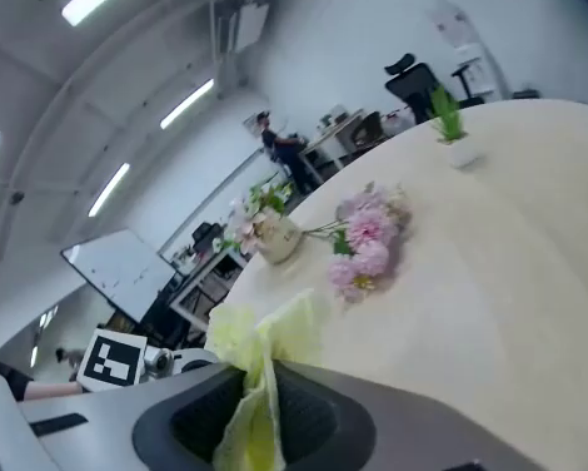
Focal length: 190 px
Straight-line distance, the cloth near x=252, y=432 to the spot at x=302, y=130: 534.5 cm.
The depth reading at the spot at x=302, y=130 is 465.1 cm.
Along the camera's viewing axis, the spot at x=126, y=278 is 139.2 cm out.
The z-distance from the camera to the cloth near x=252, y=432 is 7.3 cm.
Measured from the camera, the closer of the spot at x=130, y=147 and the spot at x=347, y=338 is the spot at x=347, y=338.
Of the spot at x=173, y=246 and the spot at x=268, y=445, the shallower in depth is the spot at x=268, y=445.
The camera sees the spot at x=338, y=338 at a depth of 20.0 cm.
